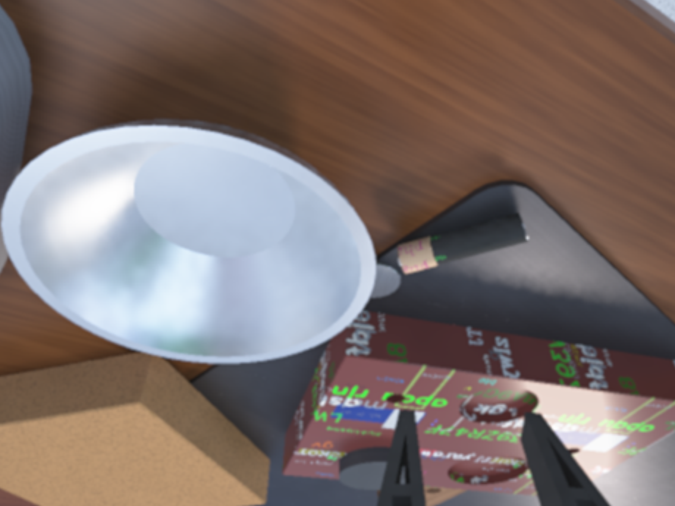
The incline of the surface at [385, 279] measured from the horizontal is 0°.
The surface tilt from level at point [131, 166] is 44°.
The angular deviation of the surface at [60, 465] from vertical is 90°.
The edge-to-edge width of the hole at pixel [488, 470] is 0.045 m.
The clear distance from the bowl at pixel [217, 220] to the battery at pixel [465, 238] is 0.020 m.
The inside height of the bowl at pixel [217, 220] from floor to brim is 0.029 m.
